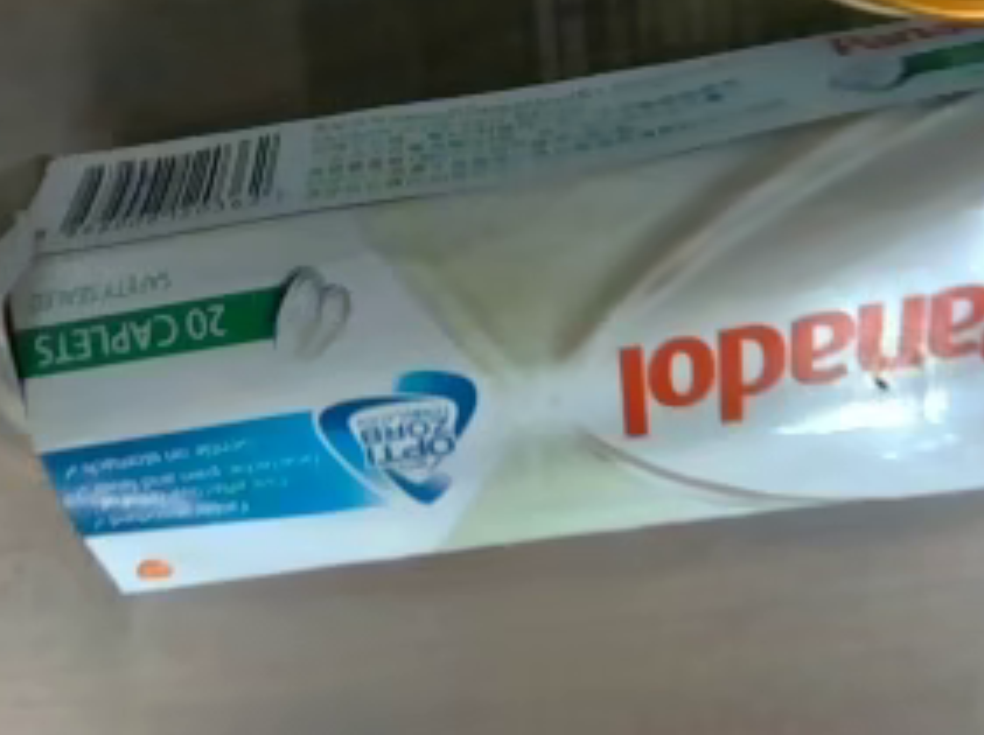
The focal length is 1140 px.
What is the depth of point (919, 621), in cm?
18.7
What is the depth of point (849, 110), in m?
0.120
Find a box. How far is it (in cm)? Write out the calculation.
Location: (684, 292)
Edge pixels: (558, 84), (612, 529)
Apparent size = sqrt((612 - 558)^2 + (529 - 84)^2) = 448 px
Actual size: about 5.3 cm
Depth = focal length * actual size / apparent size = 1140 * 5.3 / 448 = 13.5 cm
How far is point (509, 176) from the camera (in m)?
0.124
